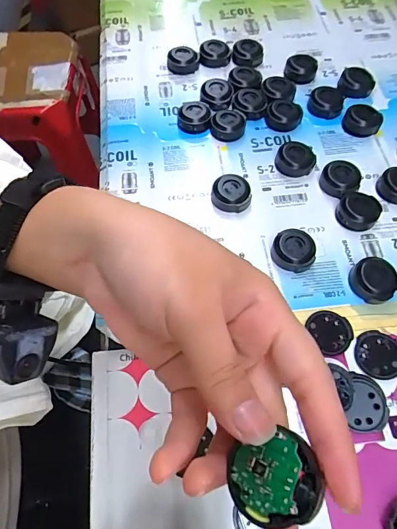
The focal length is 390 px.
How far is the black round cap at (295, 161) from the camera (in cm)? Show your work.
Endpoints: (274, 159), (316, 159)
Physical span ≈ 3.4 cm
Apparent span = 316 - 274 = 42 px
Distance from the camera = focal length · physical span / apparent span = 390 · 3.4 / 42 = 31.6 cm
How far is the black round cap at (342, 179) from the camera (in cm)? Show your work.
Endpoints: (319, 179), (361, 179)
Physical span ≈ 3.3 cm
Apparent span = 361 - 319 = 42 px
Distance from the camera = focal length · physical span / apparent span = 390 · 3.3 / 42 = 30.6 cm
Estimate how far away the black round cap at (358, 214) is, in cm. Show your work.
Endpoints: (335, 211), (382, 211)
Physical span ≈ 3.5 cm
Apparent span = 382 - 335 = 47 px
Distance from the camera = focal length · physical span / apparent span = 390 · 3.5 / 47 = 29.0 cm
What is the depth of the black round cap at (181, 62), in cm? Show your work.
Endpoints: (166, 60), (199, 60)
Physical span ≈ 3.2 cm
Apparent span = 199 - 166 = 33 px
Distance from the camera = focal length · physical span / apparent span = 390 · 3.2 / 33 = 37.8 cm
